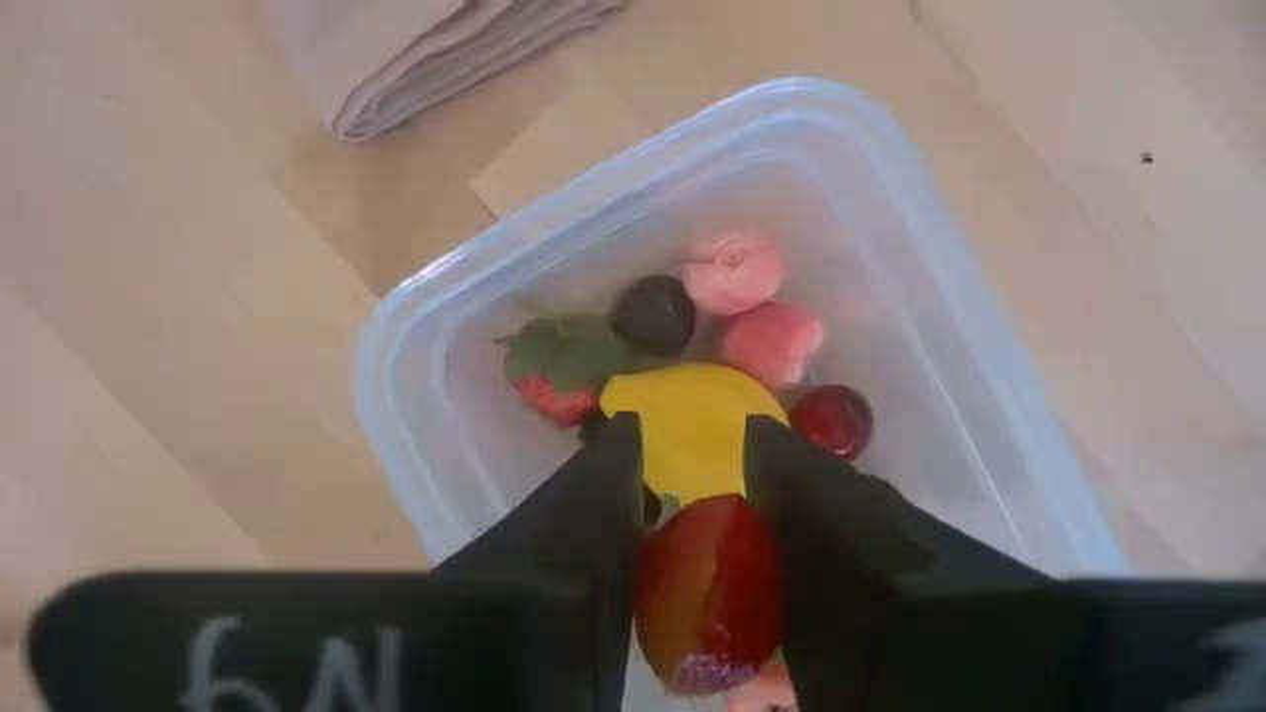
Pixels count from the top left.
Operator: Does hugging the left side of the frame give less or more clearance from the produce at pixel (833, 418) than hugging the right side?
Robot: more
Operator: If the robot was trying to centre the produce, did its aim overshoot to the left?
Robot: yes
